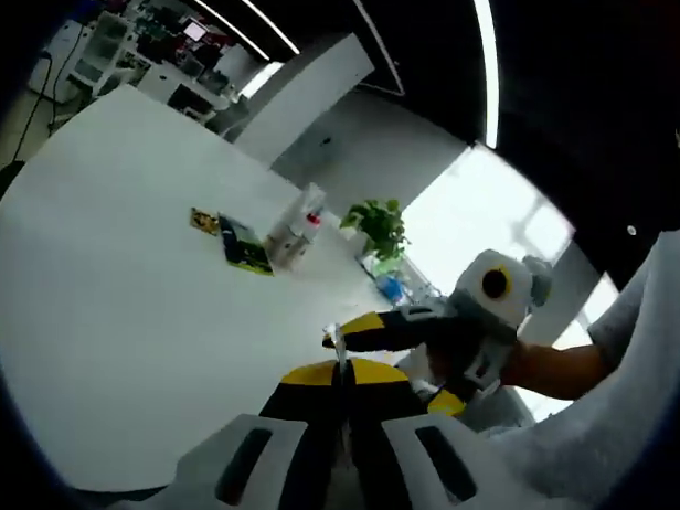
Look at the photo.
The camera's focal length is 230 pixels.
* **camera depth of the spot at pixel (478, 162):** 237.9 cm.
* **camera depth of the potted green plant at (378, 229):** 123.7 cm.
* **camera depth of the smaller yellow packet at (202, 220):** 39.6 cm.
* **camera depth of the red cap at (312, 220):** 52.2 cm.
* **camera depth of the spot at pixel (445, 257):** 238.5 cm.
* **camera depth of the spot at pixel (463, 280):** 18.0 cm.
